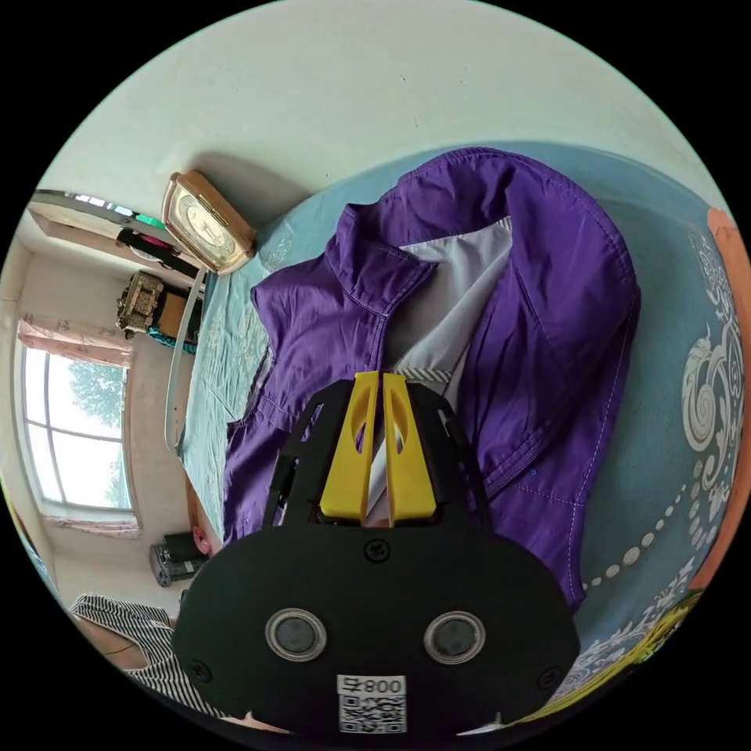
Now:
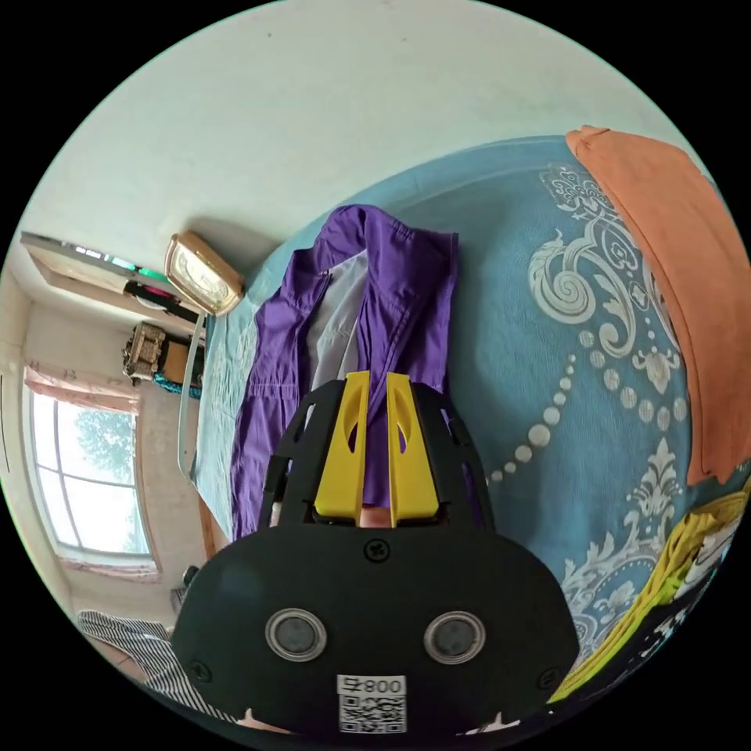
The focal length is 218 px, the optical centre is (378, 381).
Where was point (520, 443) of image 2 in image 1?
[614, 562]
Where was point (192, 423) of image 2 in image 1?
[184, 380]
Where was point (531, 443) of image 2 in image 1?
[622, 562]
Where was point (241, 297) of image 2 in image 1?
[250, 256]
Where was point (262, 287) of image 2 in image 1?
[280, 248]
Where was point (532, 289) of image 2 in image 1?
[683, 396]
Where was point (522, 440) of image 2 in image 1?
[618, 559]
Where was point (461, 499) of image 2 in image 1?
on the gripper
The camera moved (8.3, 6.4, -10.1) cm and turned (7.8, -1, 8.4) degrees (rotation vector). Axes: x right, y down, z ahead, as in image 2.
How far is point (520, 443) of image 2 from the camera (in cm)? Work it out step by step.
Match in image 1: (614, 562)
Lens distortion: too large to triangulate
Depth by eye ≈ 14.2 cm
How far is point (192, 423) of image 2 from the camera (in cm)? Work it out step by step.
Match in image 1: (184, 380)
Lens distortion: too large to triangulate
Depth by eye ≈ 189.5 cm
